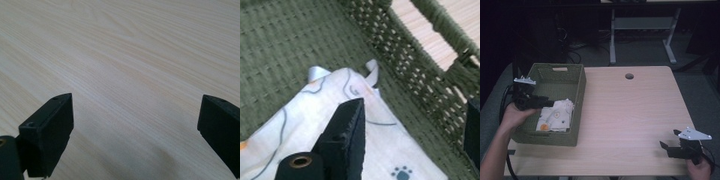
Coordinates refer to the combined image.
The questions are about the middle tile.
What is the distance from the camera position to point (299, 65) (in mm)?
275

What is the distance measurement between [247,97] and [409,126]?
0.16 metres

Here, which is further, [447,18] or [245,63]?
[245,63]

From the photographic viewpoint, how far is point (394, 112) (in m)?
0.26

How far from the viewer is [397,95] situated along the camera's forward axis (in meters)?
0.27

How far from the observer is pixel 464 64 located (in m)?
0.18

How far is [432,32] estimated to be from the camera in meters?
0.33

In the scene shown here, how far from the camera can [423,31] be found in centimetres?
33.0

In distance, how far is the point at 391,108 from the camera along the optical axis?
26.3 cm

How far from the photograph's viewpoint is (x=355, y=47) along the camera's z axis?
29.5cm

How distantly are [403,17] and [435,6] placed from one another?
0.521 feet

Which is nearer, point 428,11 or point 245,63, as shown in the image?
point 428,11

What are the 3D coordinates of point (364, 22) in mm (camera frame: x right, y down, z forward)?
(6, -75, 289)

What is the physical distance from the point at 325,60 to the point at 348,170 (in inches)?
8.58

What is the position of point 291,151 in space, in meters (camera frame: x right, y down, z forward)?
(-0.055, 0.050, 0.213)

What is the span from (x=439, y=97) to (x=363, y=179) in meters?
0.10

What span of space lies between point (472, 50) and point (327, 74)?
0.478ft

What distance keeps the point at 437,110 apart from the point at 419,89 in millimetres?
28

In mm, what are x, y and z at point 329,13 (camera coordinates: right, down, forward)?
(-35, -91, 314)

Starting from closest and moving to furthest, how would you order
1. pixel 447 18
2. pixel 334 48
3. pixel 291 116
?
pixel 447 18
pixel 291 116
pixel 334 48

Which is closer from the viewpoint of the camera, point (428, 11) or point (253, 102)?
point (428, 11)

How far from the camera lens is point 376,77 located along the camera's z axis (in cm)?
26.8

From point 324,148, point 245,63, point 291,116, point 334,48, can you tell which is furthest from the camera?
point 334,48
